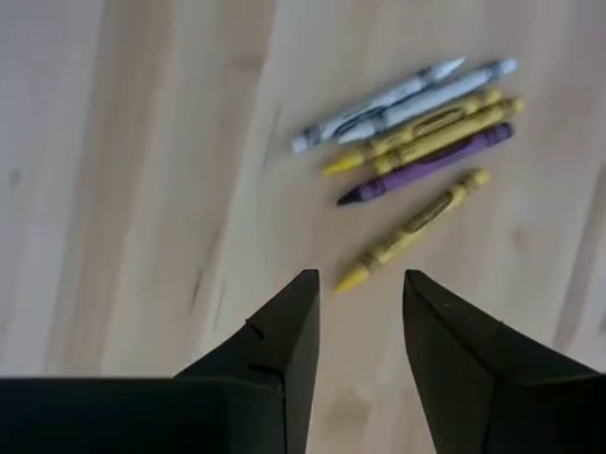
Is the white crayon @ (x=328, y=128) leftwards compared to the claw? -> Yes.
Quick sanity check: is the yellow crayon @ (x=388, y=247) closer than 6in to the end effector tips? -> Yes.
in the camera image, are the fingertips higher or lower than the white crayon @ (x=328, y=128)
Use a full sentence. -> In the camera image, the fingertips appear lower than the white crayon @ (x=328, y=128).
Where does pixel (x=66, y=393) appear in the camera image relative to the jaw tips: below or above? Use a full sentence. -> In the camera image, pixel (x=66, y=393) is below the jaw tips.
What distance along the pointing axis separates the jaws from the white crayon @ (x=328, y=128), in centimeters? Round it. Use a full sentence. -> The fingertips would draw even with the white crayon @ (x=328, y=128) after a forward move of 10cm.
